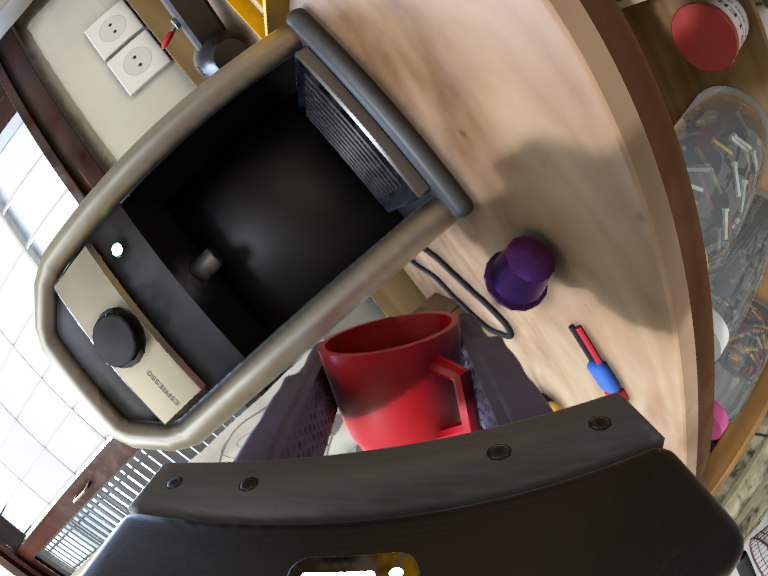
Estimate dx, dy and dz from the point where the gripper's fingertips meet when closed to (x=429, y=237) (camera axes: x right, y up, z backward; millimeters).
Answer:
(19, 59, -25)

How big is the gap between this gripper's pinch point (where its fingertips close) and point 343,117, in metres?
0.134

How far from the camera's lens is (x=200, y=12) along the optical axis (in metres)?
0.268

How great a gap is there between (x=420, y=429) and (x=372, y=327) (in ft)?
0.211

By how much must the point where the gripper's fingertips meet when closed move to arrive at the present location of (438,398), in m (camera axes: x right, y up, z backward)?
(0.014, -0.011, 0.047)

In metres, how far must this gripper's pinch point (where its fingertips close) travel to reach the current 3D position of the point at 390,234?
0.066

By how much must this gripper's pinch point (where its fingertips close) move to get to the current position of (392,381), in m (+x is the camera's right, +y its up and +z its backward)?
(-0.003, -0.003, 0.053)

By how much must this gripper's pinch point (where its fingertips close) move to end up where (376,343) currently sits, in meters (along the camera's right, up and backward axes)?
(-0.010, 0.003, -0.003)

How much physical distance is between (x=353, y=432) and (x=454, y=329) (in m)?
0.060

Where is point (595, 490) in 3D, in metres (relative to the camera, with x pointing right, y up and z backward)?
(0.032, -0.031, -0.044)

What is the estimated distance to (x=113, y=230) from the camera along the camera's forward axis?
181 millimetres

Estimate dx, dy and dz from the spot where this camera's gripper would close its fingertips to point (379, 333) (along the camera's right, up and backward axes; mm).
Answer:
(-9, 8, -3)

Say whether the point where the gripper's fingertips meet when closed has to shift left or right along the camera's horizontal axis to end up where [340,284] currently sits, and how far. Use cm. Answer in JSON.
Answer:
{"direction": "left", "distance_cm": 3.0}

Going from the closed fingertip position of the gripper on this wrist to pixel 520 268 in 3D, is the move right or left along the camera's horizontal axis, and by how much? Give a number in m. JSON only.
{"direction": "right", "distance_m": 0.056}

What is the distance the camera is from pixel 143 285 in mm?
188

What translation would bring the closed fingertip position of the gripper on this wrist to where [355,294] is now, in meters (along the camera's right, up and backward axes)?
(-0.022, 0.027, -0.020)

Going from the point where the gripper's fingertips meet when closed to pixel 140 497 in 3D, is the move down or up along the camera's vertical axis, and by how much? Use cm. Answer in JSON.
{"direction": "down", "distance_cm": 1.7}

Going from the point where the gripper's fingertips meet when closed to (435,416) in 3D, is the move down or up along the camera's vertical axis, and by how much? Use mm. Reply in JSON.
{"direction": "down", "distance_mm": 19}

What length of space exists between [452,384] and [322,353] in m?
0.053

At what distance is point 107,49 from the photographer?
1.268 ft
